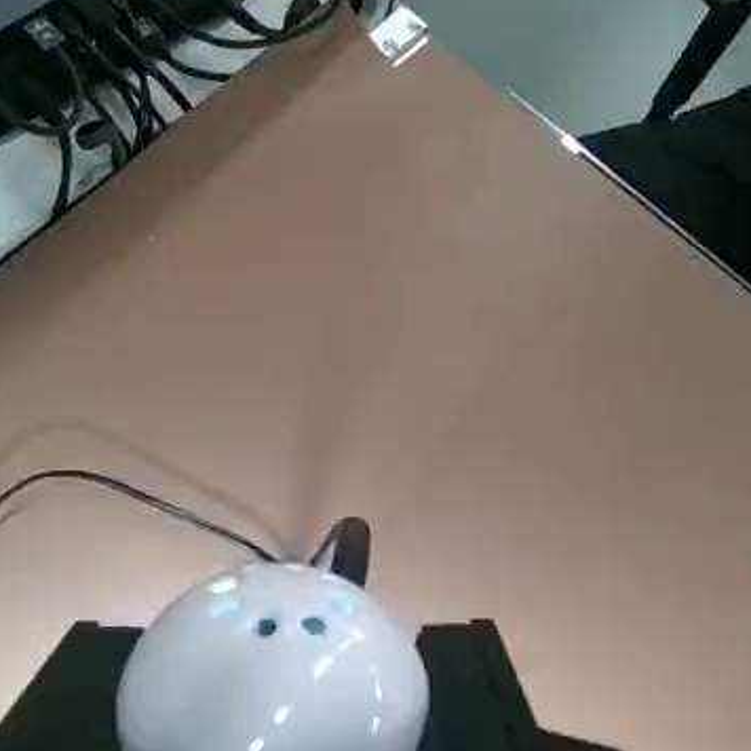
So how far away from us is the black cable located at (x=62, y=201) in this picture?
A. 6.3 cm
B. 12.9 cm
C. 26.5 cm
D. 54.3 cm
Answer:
D.
